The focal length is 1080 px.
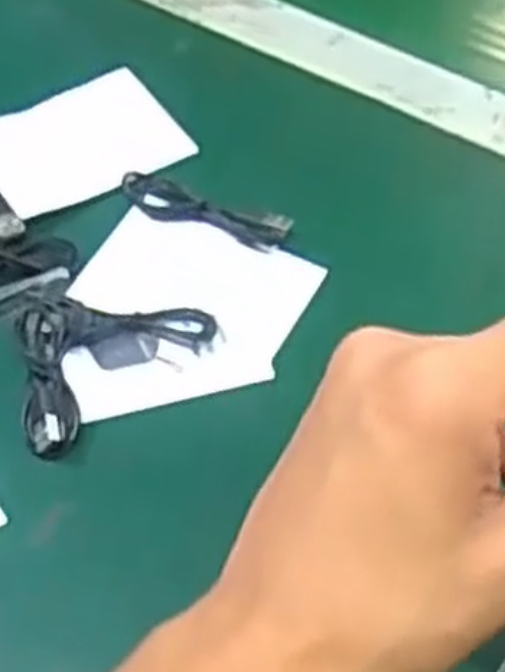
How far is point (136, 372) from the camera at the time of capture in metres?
0.482

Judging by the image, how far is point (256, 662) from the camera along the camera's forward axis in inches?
10.55

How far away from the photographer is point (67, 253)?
0.519 metres

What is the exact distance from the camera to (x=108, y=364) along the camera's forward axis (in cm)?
48.3

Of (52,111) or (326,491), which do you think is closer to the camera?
(326,491)

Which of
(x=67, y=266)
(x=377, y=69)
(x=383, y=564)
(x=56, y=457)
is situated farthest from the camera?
(x=377, y=69)

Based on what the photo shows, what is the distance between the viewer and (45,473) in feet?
1.471

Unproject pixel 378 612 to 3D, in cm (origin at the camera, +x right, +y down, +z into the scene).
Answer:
(3.2, 6.9, 26.6)

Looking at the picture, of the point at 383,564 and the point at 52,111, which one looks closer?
the point at 383,564

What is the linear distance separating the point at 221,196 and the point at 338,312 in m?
0.085

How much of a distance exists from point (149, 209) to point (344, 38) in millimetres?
161

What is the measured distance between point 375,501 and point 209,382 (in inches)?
8.65

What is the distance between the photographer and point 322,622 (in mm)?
268

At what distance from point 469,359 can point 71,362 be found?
0.247 meters

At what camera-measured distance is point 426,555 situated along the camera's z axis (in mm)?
266

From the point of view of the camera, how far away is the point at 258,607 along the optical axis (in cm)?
27.6

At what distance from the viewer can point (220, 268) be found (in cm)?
51.5

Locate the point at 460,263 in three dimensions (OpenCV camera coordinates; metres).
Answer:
(0.099, -0.034, 0.525)

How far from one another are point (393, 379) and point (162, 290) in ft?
0.807

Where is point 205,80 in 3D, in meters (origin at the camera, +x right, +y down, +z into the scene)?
(-0.024, -0.129, 0.584)

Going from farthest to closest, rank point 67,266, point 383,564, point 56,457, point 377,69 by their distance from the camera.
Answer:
point 377,69 → point 67,266 → point 56,457 → point 383,564

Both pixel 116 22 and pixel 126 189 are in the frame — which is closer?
pixel 126 189

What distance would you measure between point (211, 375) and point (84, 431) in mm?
62
